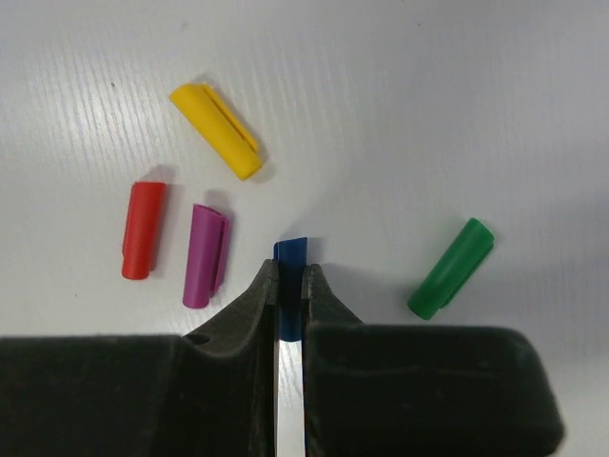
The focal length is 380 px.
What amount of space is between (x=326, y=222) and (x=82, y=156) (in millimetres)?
105

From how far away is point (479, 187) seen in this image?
142 millimetres

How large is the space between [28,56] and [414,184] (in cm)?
16.4

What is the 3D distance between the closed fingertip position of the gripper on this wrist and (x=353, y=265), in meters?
0.02

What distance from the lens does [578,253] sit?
0.14 metres

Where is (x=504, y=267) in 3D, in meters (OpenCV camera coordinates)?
(0.075, 0.016, 0.145)

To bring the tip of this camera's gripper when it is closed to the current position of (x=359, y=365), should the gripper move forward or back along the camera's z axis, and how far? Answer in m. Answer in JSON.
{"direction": "back", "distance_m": 0.116}

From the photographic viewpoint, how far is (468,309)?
0.489 ft

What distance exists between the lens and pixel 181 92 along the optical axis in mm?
137

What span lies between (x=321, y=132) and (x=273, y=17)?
0.05 metres

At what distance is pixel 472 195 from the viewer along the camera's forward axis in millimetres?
142

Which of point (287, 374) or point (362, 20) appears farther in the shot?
point (362, 20)

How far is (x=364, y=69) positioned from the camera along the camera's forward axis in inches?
5.48

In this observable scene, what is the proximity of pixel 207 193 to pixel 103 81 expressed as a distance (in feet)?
0.20

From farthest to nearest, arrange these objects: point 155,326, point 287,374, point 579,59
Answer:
point 155,326
point 579,59
point 287,374

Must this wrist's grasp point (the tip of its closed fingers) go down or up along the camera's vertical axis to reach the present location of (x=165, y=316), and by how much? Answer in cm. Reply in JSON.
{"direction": "down", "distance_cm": 2.3}

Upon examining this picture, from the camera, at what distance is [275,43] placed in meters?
0.14

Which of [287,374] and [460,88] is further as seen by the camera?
[460,88]

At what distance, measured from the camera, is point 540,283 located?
14.5cm

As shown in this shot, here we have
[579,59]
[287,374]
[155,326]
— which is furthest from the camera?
[155,326]

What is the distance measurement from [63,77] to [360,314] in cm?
15.5

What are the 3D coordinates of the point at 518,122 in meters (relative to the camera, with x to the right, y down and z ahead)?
(0.076, -0.038, 0.137)

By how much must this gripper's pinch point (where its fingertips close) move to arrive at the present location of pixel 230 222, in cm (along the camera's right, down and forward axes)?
(-3.0, -1.8, 0.3)

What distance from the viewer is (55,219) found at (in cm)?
16.0

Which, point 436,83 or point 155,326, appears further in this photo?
point 155,326

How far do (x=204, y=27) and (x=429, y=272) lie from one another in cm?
13.0

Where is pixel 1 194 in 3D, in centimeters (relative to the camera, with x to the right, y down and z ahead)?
(-13.5, -1.3, 16.1)
